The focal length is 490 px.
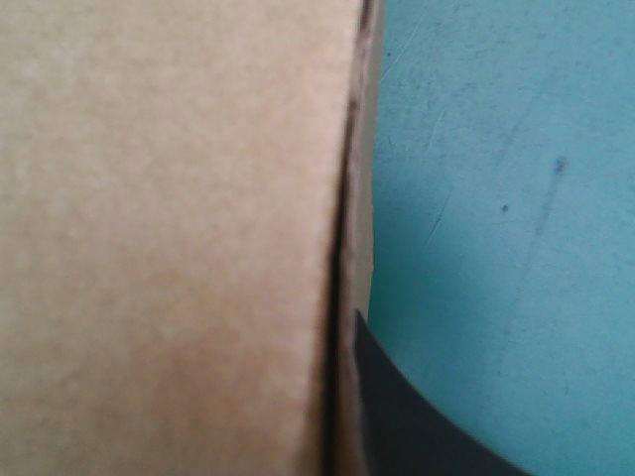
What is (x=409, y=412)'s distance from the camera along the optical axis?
0.251 feet

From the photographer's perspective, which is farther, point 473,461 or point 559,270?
point 559,270

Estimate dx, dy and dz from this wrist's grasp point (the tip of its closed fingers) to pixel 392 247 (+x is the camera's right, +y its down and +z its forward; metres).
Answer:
(0.044, -0.013, 0.173)

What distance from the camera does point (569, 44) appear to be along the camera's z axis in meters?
0.279

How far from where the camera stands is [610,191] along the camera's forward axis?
0.269 m

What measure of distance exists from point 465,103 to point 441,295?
0.114m

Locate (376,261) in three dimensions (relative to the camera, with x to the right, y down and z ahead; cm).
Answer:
(3.6, 2.8, 29.7)

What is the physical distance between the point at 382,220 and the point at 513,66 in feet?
0.381

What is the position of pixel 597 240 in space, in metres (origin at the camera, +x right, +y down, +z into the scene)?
(0.153, 0.014, 0.270)

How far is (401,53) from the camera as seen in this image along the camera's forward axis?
0.987ft

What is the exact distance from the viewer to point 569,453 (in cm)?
26.7

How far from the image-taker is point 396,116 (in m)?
0.299

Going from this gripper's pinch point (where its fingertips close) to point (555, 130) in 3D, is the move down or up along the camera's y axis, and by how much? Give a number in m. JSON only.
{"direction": "up", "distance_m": 0.080}

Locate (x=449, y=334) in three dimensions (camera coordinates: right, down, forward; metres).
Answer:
(0.077, 0.069, 0.285)

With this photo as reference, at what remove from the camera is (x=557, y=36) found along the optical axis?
28.1 centimetres

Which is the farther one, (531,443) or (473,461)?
(531,443)

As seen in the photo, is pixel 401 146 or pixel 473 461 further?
pixel 401 146

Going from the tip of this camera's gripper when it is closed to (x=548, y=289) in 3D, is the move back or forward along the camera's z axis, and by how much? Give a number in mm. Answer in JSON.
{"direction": "forward", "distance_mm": 152}

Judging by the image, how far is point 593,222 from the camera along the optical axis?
27.0 centimetres

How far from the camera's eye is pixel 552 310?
27.3 cm

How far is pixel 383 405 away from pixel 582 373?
9.40 inches

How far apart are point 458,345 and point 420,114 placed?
0.452 ft

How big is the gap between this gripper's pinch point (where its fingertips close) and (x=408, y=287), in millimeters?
178

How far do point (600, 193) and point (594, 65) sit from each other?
2.81 inches

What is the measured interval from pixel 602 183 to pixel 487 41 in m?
0.104
